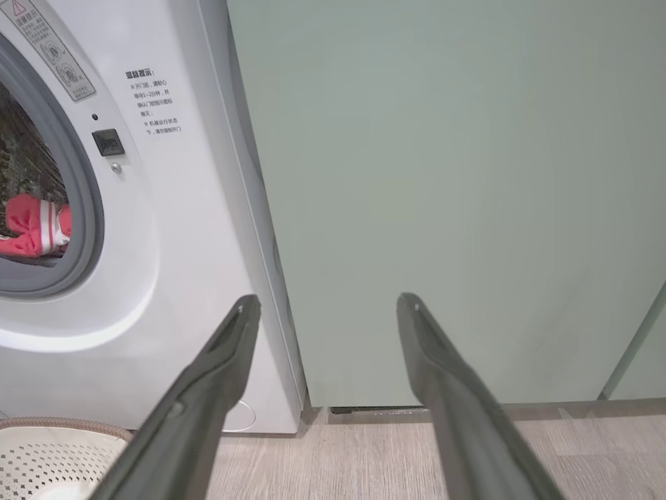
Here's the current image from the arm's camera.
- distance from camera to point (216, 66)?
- 28.0 cm
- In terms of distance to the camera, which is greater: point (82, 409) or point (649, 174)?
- point (82, 409)
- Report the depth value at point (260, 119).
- 29.7 cm
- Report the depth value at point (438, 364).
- 7.8 cm
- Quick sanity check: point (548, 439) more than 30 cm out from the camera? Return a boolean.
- true
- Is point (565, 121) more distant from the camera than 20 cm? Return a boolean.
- true
